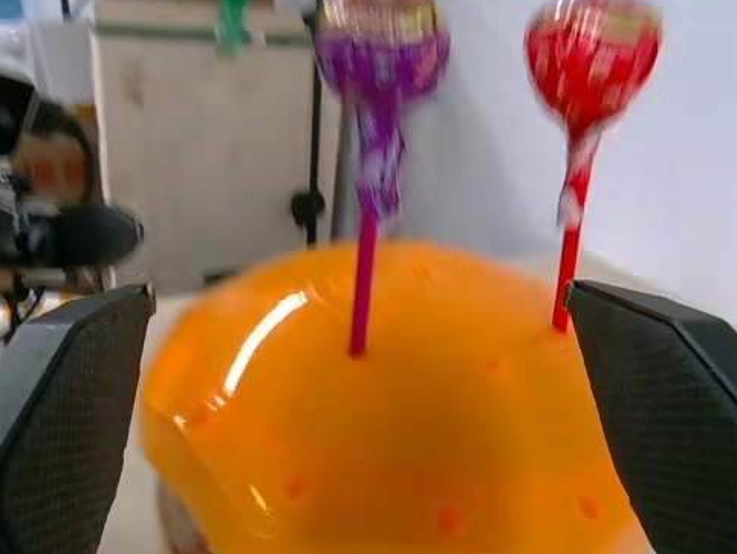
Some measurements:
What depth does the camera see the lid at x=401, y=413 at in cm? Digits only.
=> 13.1
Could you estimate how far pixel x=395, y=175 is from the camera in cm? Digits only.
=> 12.9
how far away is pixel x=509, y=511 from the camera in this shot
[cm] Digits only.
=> 12.0
